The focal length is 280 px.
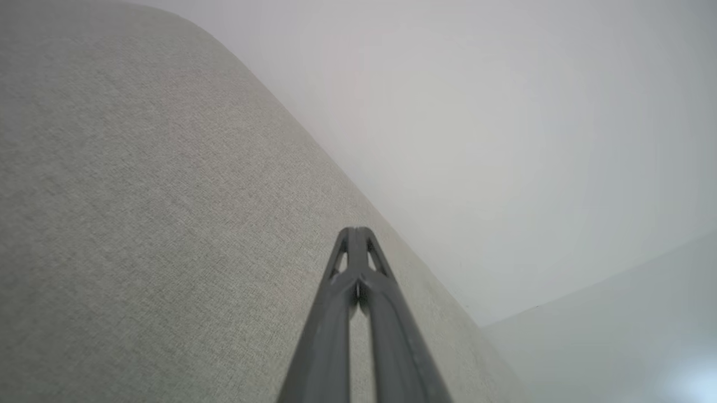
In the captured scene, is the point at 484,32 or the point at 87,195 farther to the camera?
the point at 484,32

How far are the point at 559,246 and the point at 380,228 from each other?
568 millimetres

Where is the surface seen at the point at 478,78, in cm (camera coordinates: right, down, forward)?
(22.5, -20.9, 50.6)

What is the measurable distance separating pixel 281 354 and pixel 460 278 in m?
0.702

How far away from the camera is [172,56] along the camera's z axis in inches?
11.57

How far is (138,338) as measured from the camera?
14.4cm

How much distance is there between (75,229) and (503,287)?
2.965ft

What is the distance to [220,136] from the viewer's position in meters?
0.270

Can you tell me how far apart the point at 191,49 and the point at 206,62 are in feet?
0.070

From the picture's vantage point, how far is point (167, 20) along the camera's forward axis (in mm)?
338

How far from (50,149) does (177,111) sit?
0.345ft

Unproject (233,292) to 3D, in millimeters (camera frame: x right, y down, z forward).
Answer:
(-85, 70, 190)

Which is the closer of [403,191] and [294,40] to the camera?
[294,40]

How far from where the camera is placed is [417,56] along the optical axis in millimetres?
500

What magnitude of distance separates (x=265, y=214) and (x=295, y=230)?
1.31 inches

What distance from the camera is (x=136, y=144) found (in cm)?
19.7

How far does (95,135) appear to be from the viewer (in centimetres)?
17.8

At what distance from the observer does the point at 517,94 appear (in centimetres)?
50.9

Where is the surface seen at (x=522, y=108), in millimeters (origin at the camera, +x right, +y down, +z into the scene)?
(317, -159, 520)

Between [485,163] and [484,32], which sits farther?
[485,163]

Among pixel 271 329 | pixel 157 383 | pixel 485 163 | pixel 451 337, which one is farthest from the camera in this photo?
pixel 485 163

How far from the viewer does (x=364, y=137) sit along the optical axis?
599mm

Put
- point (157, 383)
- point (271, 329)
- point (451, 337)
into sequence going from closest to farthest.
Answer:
point (157, 383) → point (271, 329) → point (451, 337)
